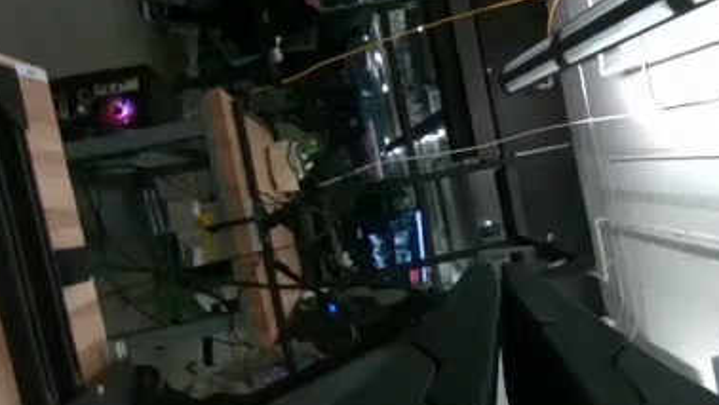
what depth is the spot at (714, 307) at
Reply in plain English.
3.28m from the camera.
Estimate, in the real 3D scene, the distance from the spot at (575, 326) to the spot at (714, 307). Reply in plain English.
Somewhere around 3.82m.
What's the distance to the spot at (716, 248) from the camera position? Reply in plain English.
3.18m or so.
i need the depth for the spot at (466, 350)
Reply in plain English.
The camera is 0.07m from the spot at (466, 350).
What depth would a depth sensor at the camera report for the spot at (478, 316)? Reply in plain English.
It's about 0.08m away.
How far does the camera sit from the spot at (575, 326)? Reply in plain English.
Estimated at 0.08m.
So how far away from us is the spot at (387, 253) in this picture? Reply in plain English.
Looks like 3.59m.
